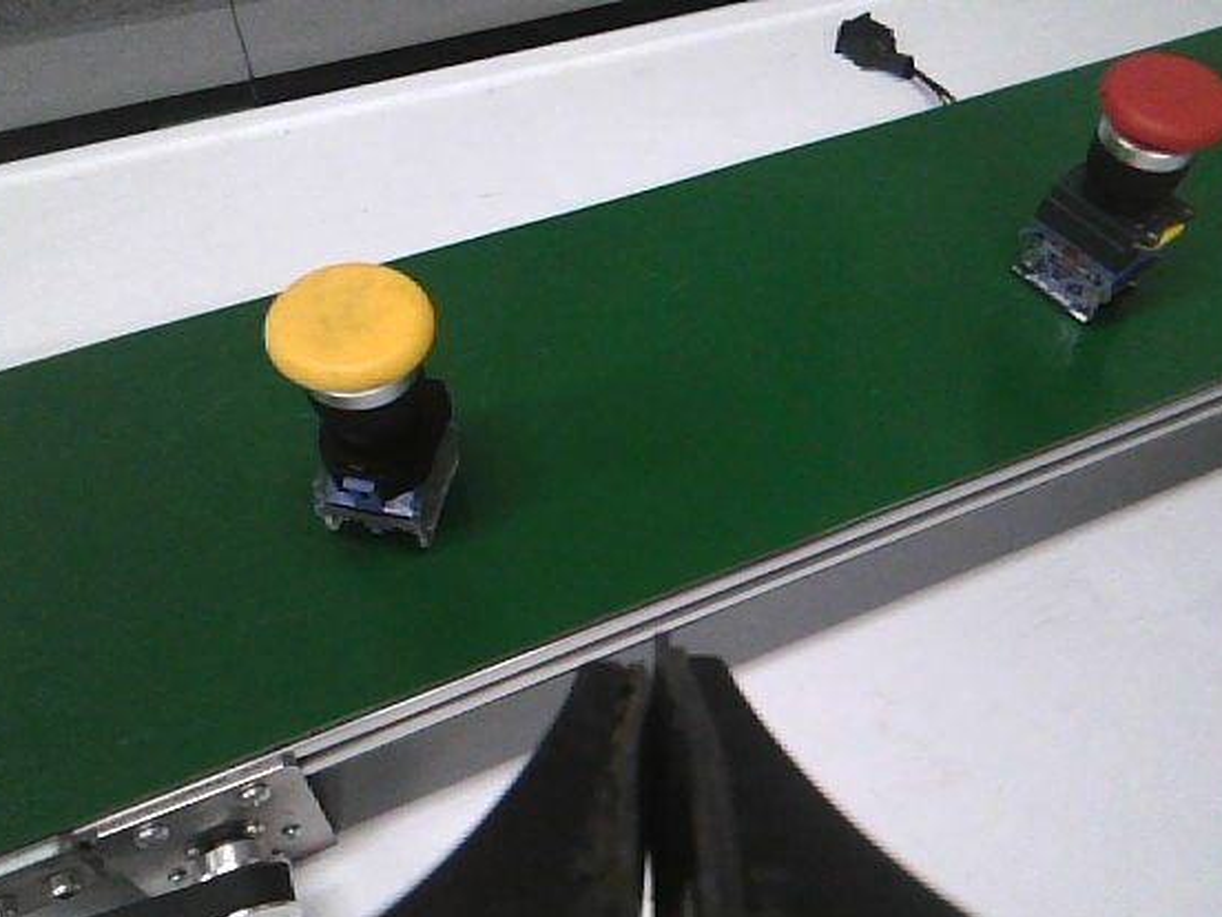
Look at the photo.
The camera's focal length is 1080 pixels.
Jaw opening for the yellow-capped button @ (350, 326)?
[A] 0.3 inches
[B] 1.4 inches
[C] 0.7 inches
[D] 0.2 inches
B
